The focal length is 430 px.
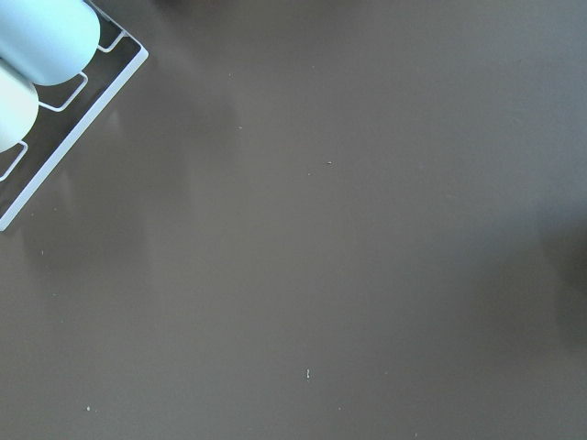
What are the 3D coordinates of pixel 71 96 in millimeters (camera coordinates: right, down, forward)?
(-213, -121, 410)

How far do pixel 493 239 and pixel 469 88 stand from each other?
0.462 ft

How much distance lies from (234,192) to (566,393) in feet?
1.135

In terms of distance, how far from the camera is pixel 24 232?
1.352 ft

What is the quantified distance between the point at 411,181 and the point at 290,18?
19.3 cm

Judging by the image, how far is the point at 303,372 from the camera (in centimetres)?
38.8

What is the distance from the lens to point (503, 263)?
15.04 inches

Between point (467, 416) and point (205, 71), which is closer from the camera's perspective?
point (467, 416)

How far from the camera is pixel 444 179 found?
39.0cm

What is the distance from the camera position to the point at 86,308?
0.404 m

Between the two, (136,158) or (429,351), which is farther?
(136,158)

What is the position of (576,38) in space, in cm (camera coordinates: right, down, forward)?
(26.0, -17.0, 38.9)

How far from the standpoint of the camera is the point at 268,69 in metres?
0.406

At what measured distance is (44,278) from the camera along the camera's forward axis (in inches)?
16.07

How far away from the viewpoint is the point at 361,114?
0.398m

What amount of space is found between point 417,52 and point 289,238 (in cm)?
21.1

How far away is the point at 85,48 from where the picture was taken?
1.055 feet

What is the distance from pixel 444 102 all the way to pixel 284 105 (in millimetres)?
148

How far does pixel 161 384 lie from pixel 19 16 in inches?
12.40

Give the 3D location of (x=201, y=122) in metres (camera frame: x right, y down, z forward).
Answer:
(-0.088, -0.096, 0.407)
